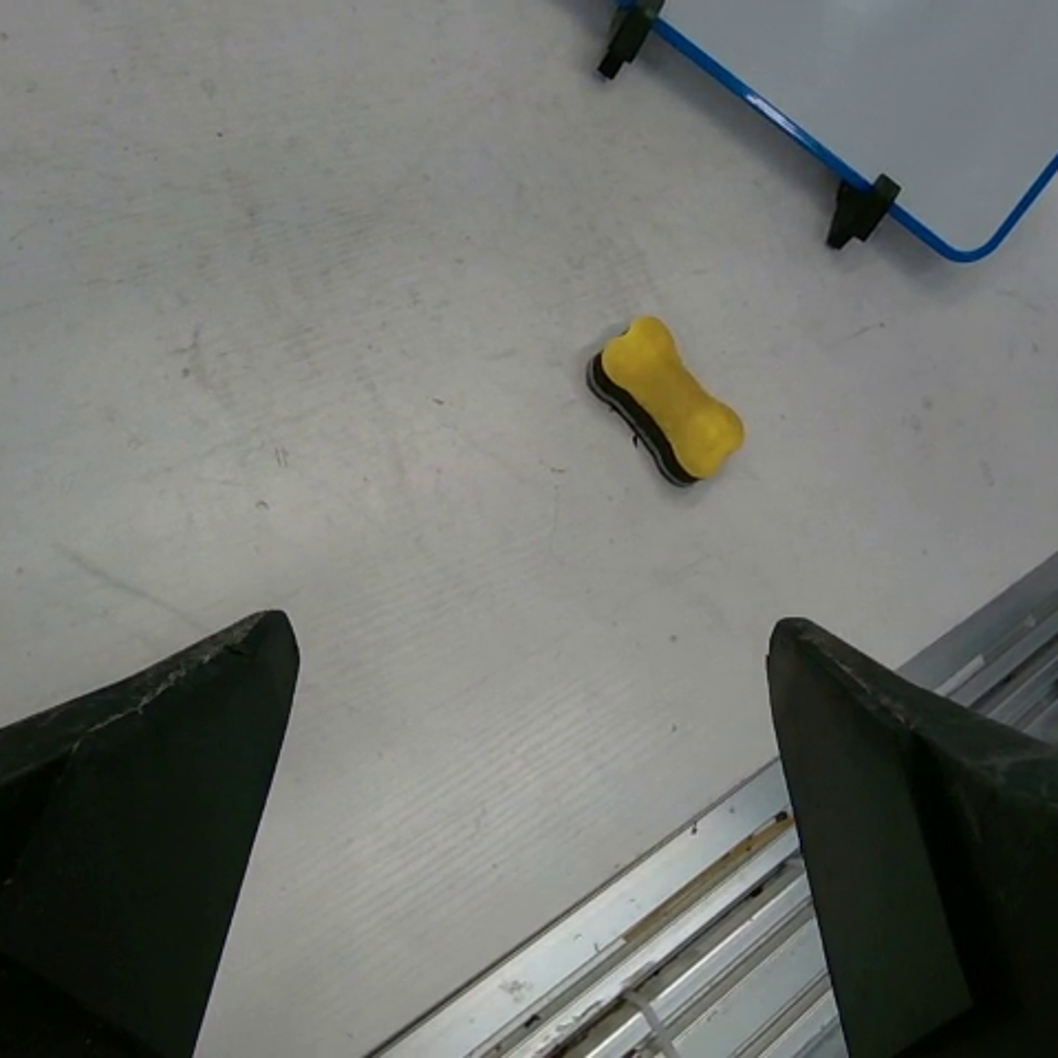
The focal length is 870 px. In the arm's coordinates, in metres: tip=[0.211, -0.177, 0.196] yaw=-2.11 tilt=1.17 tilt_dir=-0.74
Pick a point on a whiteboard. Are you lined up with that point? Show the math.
Whiteboard: pixel (929, 111)
Spot straight below the gripper: (337, 694)
Gap right in the picture ≈ 0.256 m
Gap up in the picture ≈ 0.285 m
Picture right, in the arm's axes = (cos(yaw), sin(yaw)) = (cos(-2.11), sin(-2.11)) = (-0.513, -0.858)
Picture up, in the arm's axes = (-sin(yaw), cos(yaw)) = (0.858, -0.513)
Move = gap right · picture right + gap up · picture up = 0.256 · (-0.513, -0.858) + 0.285 · (0.858, -0.513) = (0.113, -0.366) m
Goal = tip + move = (0.211, -0.177) + (0.113, -0.366) = (0.324, -0.543) m
Length of the move = √(0.113² + (-0.366)²) = 0.383 m
Lined up (within 0.02 m)? 0.383 ≥ 0.02, so no
